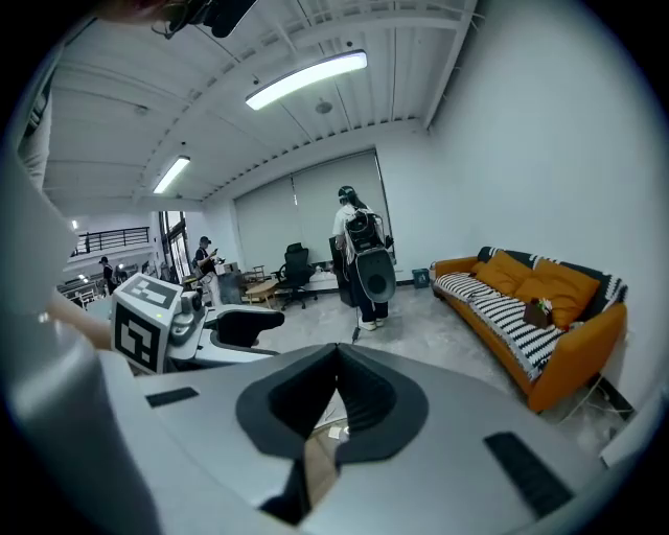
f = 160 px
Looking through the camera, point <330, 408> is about 0.83 m away.
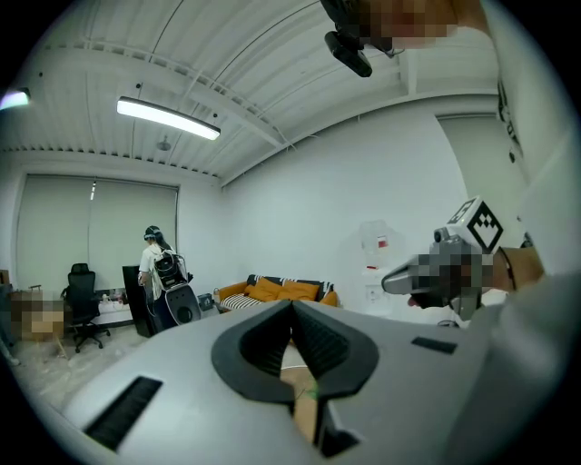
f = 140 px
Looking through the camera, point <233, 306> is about 1.86 m away.
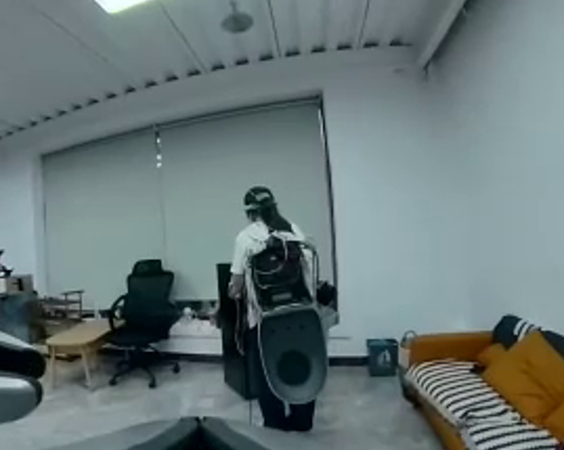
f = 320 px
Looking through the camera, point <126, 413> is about 1.96 m away.
